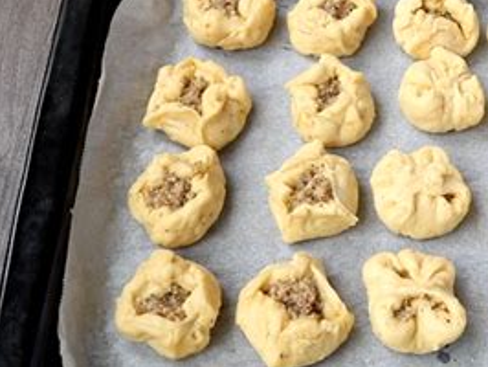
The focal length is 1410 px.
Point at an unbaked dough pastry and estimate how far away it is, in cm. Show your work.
Pixel: (292, 314)
Edge pixels: (265, 268), (320, 360)
Span in pixels = √((320 − 265)² + (360 − 268)²) = 107 px
Physical span ≈ 6.0 cm
Distance = focal length × physical span / span in pixels = 1410 × 6.0 / 107 = 79.1 cm
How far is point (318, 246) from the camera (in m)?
0.834
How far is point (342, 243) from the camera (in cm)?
83.9
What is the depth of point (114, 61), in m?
0.849
